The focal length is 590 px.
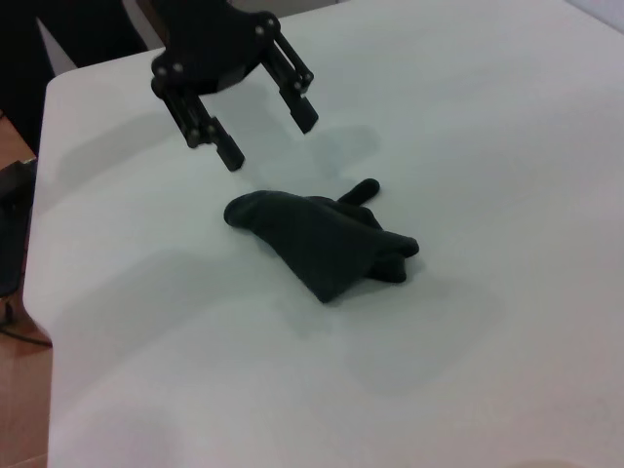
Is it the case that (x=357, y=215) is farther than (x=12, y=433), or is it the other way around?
(x=12, y=433)

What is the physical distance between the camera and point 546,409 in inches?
12.57

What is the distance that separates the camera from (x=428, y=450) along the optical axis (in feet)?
1.02

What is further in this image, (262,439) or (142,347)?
(142,347)

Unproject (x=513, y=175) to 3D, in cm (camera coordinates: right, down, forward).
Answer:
(14.9, -4.6, 45.4)

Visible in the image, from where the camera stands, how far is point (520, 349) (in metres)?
0.35

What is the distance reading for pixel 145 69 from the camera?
653 mm

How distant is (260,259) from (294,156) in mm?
121

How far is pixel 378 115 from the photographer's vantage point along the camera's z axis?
0.53 m

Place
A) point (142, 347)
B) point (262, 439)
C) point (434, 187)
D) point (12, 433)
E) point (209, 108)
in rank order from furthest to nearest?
point (12, 433) → point (209, 108) → point (434, 187) → point (142, 347) → point (262, 439)

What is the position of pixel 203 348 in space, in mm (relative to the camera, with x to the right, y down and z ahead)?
(-73, 71, 374)

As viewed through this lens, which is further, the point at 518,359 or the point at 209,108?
the point at 209,108

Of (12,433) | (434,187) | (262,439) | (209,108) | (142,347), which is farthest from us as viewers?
(12,433)

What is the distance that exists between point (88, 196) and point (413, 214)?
0.27 metres

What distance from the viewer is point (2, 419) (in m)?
1.29

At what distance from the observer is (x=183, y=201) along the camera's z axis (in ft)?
1.58

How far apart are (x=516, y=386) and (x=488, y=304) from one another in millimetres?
57

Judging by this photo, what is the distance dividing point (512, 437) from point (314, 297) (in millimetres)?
146

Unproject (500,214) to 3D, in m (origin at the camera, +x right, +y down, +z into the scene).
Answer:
(0.131, -0.015, 0.425)

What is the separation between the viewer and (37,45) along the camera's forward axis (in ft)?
4.11

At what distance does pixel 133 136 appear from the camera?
0.56m

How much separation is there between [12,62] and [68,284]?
1027mm

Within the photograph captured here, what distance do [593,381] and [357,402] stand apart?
130mm
